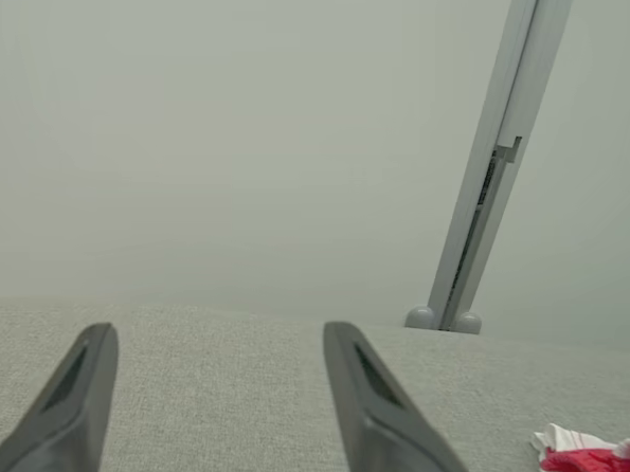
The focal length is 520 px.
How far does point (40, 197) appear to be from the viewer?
2.398 feet

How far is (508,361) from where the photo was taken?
0.432 meters

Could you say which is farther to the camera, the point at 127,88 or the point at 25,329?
the point at 127,88

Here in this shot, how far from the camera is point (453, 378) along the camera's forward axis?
15.24 inches

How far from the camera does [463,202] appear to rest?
2.573 ft

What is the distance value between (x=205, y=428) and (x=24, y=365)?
0.476 feet

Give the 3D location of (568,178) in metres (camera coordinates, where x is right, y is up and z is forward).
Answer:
(0.344, 0.076, 0.780)

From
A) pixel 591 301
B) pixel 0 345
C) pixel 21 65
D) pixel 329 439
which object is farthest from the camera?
pixel 591 301

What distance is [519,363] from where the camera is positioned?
0.430 meters

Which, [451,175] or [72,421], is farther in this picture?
[451,175]

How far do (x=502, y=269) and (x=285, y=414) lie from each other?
585mm

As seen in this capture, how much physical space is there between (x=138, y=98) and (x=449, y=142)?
16.75 inches

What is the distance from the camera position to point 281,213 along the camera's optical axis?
76.5 centimetres

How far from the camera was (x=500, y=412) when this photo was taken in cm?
35.2

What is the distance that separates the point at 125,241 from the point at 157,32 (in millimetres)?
294

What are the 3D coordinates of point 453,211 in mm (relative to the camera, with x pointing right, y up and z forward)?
(195, 33, 784)

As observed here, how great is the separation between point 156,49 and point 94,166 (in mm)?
183

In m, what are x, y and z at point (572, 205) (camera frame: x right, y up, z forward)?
(0.358, 0.039, 0.793)

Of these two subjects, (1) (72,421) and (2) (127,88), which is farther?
(2) (127,88)

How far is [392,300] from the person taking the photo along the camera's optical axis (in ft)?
2.694

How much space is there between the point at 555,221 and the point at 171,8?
601 mm

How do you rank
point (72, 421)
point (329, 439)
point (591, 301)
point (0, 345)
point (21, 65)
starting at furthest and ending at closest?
point (591, 301) > point (21, 65) > point (0, 345) > point (329, 439) > point (72, 421)

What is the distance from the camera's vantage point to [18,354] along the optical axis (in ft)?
1.123
